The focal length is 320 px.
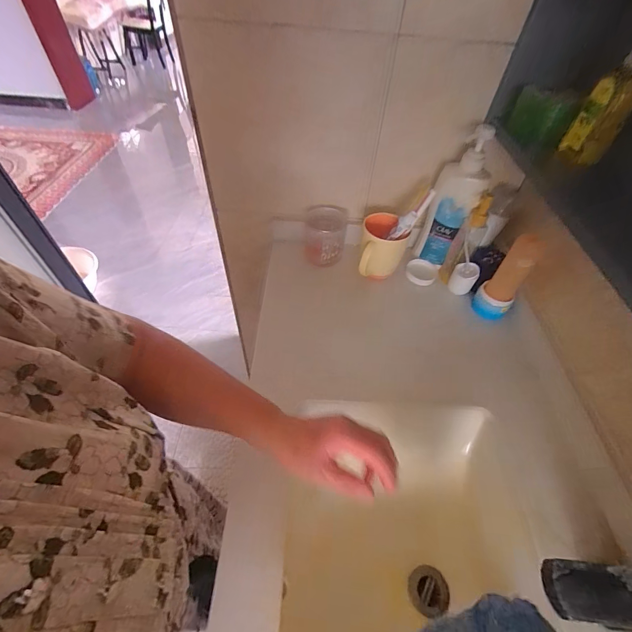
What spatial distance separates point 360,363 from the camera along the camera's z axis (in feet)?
2.830

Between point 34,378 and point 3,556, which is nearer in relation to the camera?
point 3,556

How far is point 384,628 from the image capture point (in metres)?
0.429

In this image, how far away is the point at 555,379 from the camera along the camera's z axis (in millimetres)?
496

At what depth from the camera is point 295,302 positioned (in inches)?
32.93

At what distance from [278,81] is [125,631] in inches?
27.30

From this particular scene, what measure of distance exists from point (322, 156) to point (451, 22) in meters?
0.282

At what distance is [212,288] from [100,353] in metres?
1.430

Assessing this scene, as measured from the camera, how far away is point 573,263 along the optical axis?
45.2 cm

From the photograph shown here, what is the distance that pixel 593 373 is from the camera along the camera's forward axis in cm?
43.9

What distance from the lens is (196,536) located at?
0.391 m

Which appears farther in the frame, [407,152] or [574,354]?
[407,152]

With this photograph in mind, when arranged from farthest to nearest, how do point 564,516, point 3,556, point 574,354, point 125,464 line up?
point 574,354, point 564,516, point 125,464, point 3,556

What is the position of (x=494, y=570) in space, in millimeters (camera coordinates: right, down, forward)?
(244, 348, 442)

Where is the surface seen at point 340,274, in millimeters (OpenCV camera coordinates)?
(58, -98, 765)

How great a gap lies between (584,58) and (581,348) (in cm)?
37.8

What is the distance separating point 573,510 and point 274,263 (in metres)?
0.670

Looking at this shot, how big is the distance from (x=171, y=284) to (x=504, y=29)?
1707mm

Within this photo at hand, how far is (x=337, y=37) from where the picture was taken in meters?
0.467

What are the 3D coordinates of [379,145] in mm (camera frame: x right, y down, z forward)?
(126, -342, 647)

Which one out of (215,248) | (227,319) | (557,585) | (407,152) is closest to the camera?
(557,585)

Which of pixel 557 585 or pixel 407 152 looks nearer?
pixel 557 585

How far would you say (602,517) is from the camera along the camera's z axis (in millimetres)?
395
